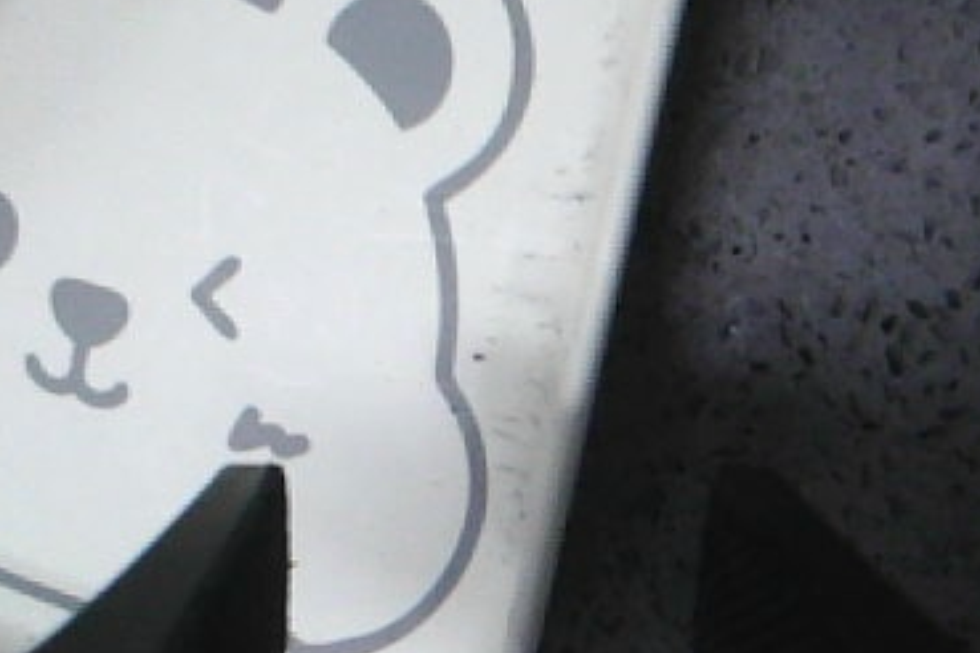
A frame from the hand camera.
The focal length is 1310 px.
How far forward until the jaws are level with the tray?
a. 6 cm
b. 4 cm
a

left/right + up/down from the tool axis to the tray
a. 4 cm right and 2 cm up
b. 4 cm left and 2 cm down
c. 4 cm right and 2 cm down
d. 4 cm left and 2 cm up
d

